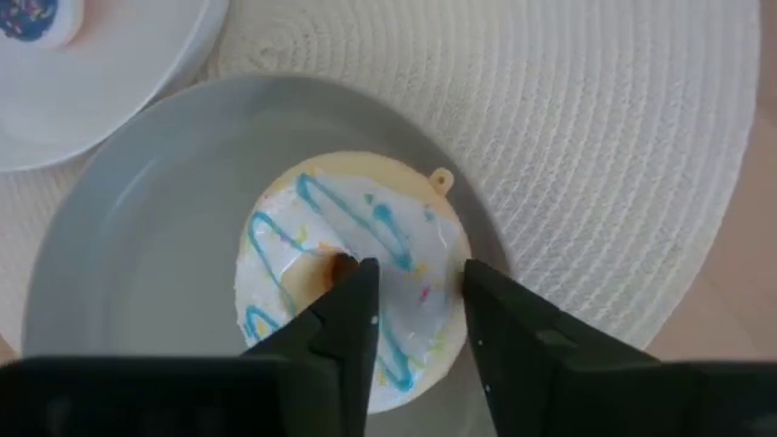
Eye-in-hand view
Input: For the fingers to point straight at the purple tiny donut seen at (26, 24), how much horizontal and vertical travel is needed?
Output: 179mm to the left / 76mm up
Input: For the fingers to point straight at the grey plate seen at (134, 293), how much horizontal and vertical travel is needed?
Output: 122mm to the left / 35mm down
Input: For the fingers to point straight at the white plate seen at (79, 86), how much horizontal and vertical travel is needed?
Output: 162mm to the left / 49mm up
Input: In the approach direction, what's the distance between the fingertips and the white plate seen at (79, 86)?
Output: 106mm
